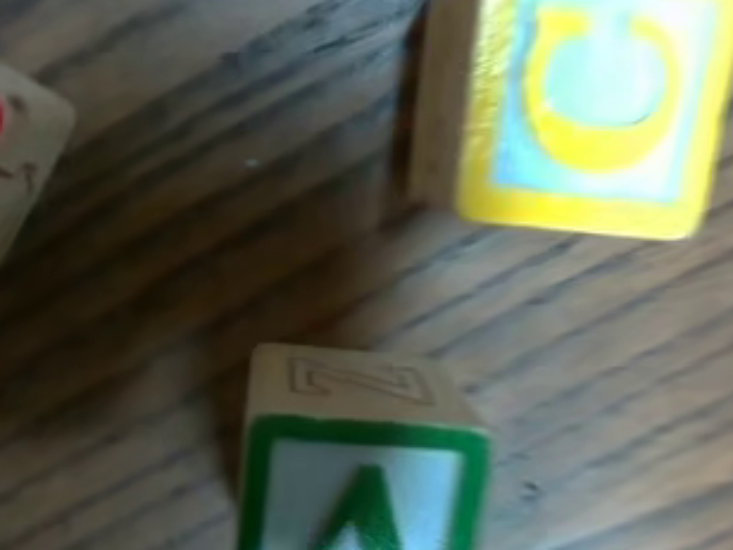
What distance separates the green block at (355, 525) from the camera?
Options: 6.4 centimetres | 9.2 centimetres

9.2 centimetres

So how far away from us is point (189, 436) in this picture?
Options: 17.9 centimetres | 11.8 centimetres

11.8 centimetres

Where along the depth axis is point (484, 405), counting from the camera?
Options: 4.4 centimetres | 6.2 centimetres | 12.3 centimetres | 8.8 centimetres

12.3 centimetres

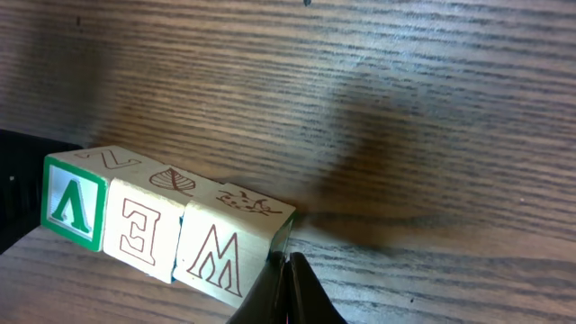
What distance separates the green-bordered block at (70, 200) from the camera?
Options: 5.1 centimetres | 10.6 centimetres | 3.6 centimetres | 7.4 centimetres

10.6 centimetres

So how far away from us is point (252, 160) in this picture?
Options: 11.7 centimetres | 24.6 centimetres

11.7 centimetres

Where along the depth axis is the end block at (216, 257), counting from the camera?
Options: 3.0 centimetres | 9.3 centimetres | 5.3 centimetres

9.3 centimetres

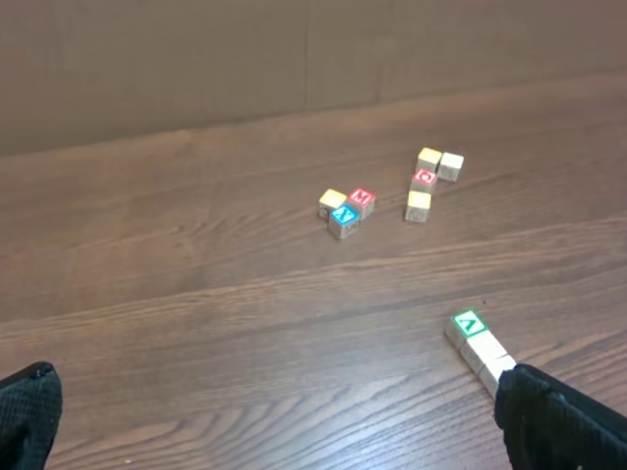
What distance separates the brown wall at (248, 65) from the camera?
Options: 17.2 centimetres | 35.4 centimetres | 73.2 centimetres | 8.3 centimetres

73.2 centimetres

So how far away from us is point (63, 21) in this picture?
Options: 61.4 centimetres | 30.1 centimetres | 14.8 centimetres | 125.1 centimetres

61.4 centimetres

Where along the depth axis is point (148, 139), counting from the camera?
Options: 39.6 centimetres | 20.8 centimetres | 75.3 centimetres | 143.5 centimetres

75.3 centimetres

